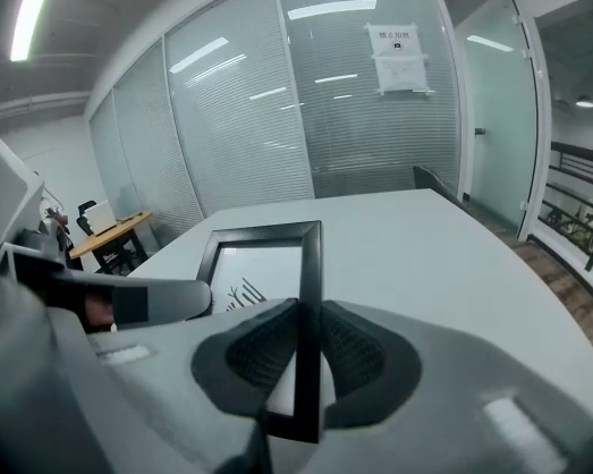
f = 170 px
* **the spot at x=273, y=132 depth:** 110.1 cm.
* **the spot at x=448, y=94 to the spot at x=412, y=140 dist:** 44.3 cm.
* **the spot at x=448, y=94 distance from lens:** 66.5 cm.
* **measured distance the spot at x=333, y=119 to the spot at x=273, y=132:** 43.9 cm.
